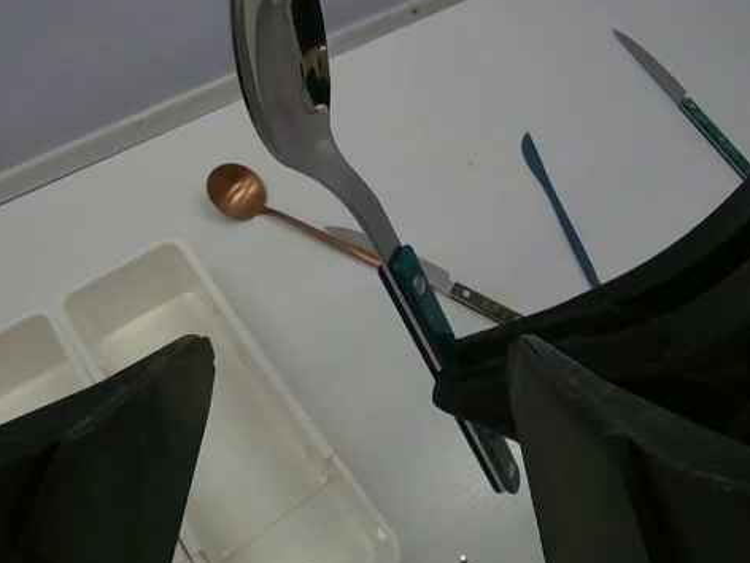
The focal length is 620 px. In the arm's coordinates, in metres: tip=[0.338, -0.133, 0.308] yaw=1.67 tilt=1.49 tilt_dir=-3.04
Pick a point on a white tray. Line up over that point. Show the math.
White tray: pixel (288, 544)
Going straight down, the gripper lands at: (370, 561)
Error right in the picture ≈ -0.053 m
Error up in the picture ≈ 0.010 m
Picture right, in the arm's axes = (cos(yaw), sin(yaw)) = (cos(1.67), sin(1.67)) = (-0.099, 0.995)
Picture up, in the arm's axes = (-sin(yaw), cos(yaw)) = (-0.995, -0.099)
Move = error right × picture right + error up × picture up = -0.053 × (-0.099, 0.995) + 0.010 × (-0.995, -0.099) = (-0.005, -0.054) m
Target = tip + move = (0.338, -0.133) + (-0.005, -0.054) = (0.333, -0.187) m
Distance to move = √((-0.005)² + (-0.054)²) = 0.054 m
Already lined up (within 0.02 m)? 0.054 ≥ 0.02, so no
